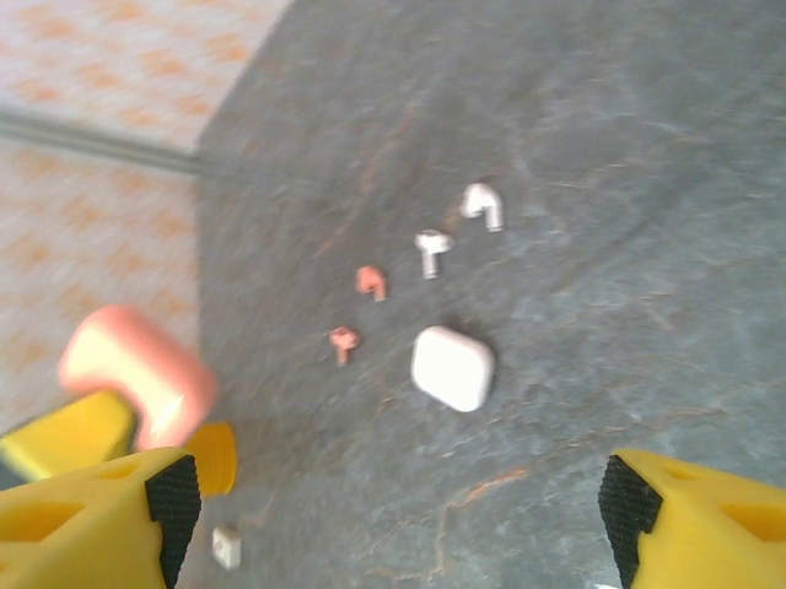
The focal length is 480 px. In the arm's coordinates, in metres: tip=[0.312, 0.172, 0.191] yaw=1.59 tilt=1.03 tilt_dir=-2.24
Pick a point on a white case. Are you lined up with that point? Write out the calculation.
White case: pixel (452, 368)
Going straight down, the gripper lands at: (726, 404)
Gap right in the image ≈ -0.140 m
Gap up in the image ≈ 0.013 m
Image right, in the arm's axes = (cos(yaw), sin(yaw)) = (cos(1.59), sin(1.59)) = (-0.019, 1.000)
Image up, in the arm's axes = (-sin(yaw), cos(yaw)) = (-1.000, -0.019)
Move = gap right * image right + gap up * image up = -0.140 * (-0.019, 1.000) + 0.013 * (-1.000, -0.019) = (-0.010, -0.140) m
Goal = tip + move = (0.312, 0.172) + (-0.010, -0.140) = (0.302, 0.032) m
Distance to move = sqrt((-0.010)^2 + (-0.140)^2) = 0.140 m
Lined up (within 0.02 m)? 0.140 >= 0.02, so no
